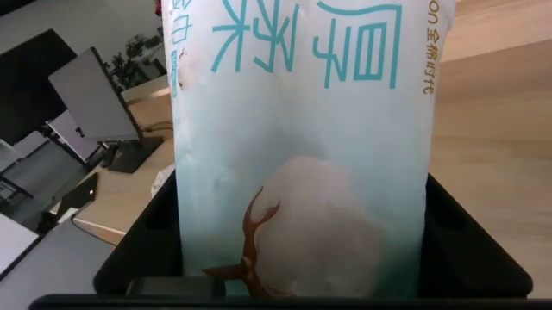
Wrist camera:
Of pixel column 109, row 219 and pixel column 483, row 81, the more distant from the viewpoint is pixel column 109, row 219.
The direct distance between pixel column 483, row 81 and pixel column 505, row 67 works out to 0.045 m.
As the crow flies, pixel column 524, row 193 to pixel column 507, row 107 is 0.167 m.
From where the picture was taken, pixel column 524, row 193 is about 0.328 m away.
